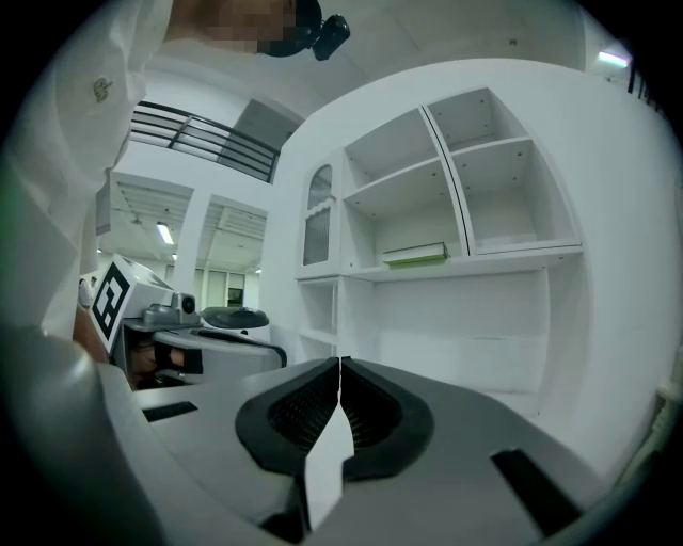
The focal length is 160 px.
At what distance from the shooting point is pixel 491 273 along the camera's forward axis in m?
0.429

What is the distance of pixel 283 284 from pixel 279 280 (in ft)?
0.308

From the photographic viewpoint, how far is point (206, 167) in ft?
4.844

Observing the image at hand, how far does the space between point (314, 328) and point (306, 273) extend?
30.1cm

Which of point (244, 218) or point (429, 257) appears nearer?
point (429, 257)

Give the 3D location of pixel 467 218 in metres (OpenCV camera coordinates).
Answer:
(0.307, -0.134, 0.322)

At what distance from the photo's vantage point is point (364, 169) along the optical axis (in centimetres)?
78.3

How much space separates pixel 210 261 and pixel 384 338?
541.4cm

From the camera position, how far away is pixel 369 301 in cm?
70.0

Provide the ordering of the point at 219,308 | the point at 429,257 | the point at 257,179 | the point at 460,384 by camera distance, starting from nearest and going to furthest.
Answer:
1. the point at 429,257
2. the point at 460,384
3. the point at 219,308
4. the point at 257,179

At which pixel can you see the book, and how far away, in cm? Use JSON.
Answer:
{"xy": [416, 254], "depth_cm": 37.5}

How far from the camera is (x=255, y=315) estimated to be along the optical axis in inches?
43.39

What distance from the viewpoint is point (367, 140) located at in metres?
0.613

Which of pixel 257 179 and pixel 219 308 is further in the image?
pixel 257 179

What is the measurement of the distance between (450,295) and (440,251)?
0.964 ft

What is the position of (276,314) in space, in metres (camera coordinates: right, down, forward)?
(-0.616, 0.391, 1.450)

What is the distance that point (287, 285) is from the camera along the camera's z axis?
1373mm

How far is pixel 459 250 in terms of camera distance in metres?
0.513
